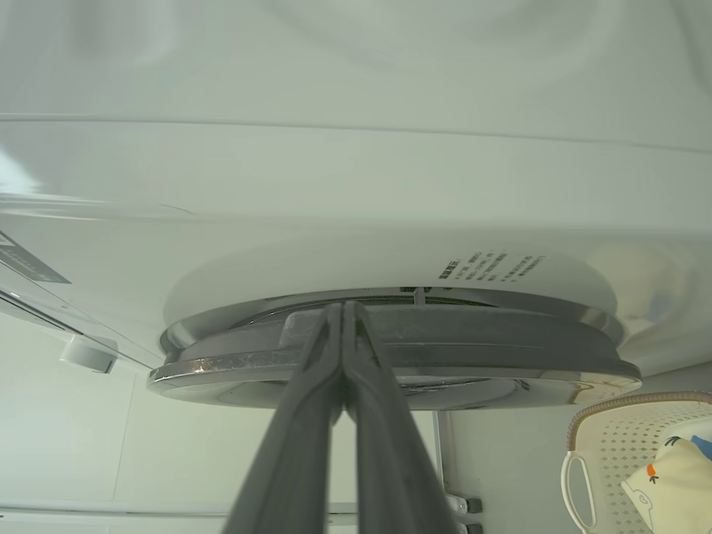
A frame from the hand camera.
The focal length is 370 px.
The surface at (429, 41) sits 0.18 m from the camera.
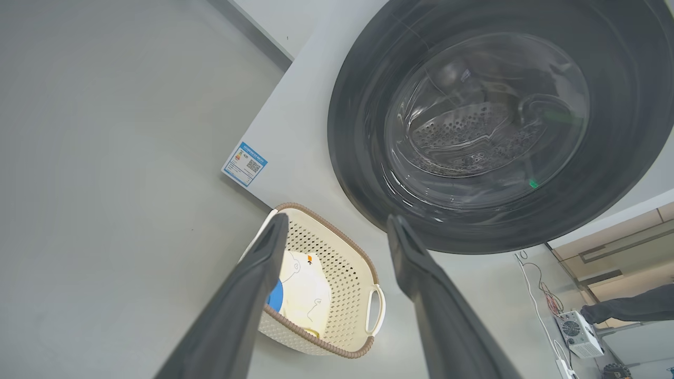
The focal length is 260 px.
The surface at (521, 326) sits 1.36 m from the camera.
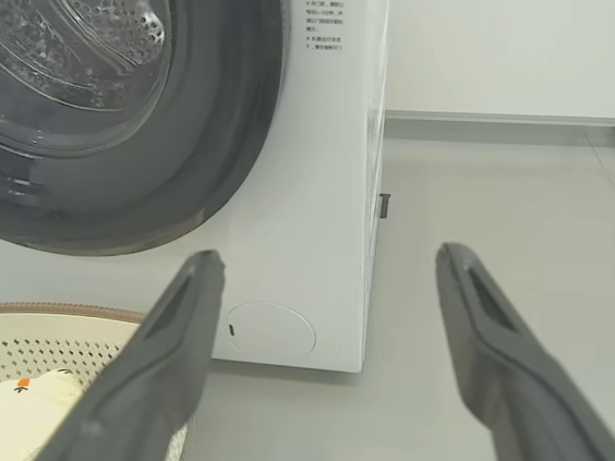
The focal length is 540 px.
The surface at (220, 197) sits 0.48 m from the camera.
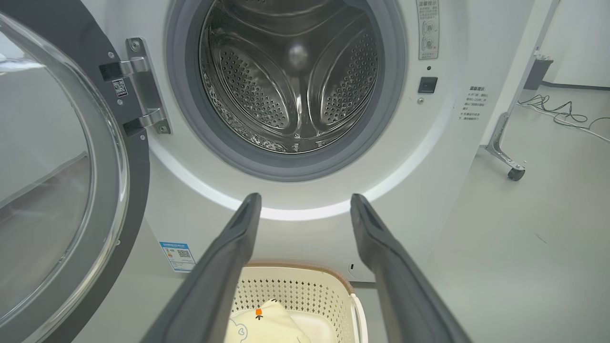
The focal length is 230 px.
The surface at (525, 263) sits 0.60 m from the camera.
